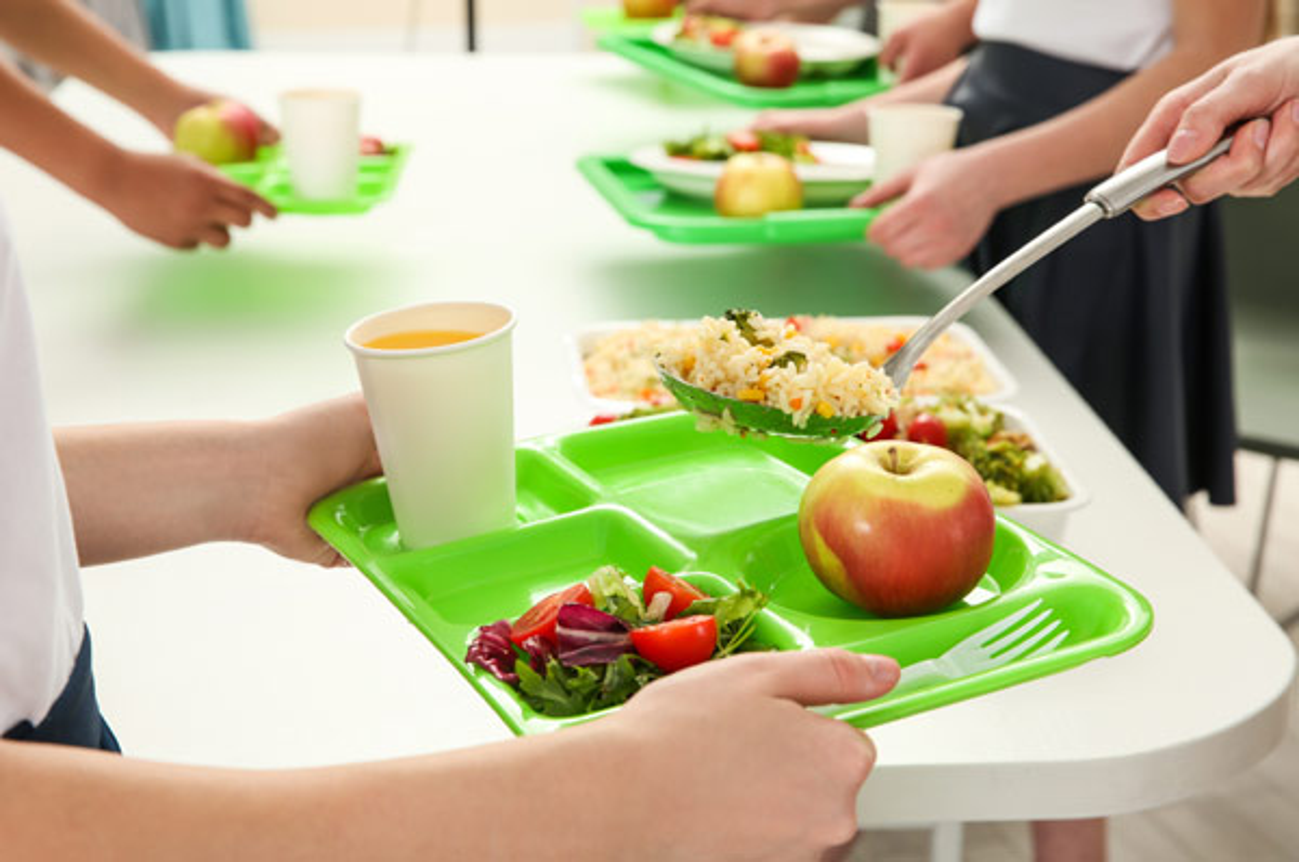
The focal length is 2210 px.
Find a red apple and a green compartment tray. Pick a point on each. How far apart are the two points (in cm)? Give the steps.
Red apple: at (897, 527), depth ≈ 87.0 cm
Green compartment tray: at (713, 544), depth ≈ 92.8 cm
Gap in the image plane ≈ 7.2 cm
Depth gap = 92.8 − 87.0 = 5.8 cm
Distance = √(gap in the image plane² + depth gap²) = √(7.2² + 5.8²) = 9.2 cm
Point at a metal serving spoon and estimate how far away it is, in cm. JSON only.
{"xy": [953, 310], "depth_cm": 101.7}
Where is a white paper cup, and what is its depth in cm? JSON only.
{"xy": [442, 419], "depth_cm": 90.8}
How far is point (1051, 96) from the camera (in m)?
1.49
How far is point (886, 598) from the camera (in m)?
0.87
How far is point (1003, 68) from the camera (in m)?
1.52
